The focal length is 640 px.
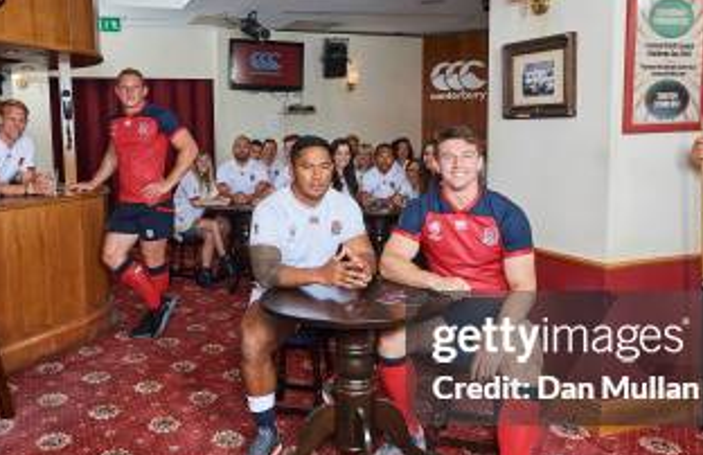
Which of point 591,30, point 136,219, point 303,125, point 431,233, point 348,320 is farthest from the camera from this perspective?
point 303,125

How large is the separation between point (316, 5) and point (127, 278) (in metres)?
4.60

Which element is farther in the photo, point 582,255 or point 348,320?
point 582,255

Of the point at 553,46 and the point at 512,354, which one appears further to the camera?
the point at 553,46

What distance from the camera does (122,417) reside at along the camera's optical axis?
312cm

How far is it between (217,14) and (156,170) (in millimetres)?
4171

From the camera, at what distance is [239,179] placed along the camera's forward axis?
6821 mm

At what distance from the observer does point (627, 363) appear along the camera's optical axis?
344cm

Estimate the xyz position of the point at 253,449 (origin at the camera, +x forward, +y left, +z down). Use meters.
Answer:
(2.69, 0.42, 0.93)

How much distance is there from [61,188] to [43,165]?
3840mm

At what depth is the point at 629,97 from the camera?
3.14m

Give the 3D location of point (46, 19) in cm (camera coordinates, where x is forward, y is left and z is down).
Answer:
(417, 212, -145)

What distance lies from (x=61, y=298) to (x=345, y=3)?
5088mm

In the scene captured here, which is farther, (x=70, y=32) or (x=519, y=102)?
(x=70, y=32)

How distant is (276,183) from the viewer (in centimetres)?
697

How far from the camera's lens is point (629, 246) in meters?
3.25

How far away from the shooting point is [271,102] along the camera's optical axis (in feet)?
30.4

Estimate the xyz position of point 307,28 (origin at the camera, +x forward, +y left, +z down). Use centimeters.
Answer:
(919, 67, -291)

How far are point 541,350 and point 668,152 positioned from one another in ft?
4.69

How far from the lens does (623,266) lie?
324 centimetres

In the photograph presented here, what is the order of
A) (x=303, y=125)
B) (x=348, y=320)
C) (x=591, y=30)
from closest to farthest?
(x=348, y=320) < (x=591, y=30) < (x=303, y=125)

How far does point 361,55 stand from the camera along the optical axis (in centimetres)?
988

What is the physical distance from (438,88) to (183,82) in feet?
13.4
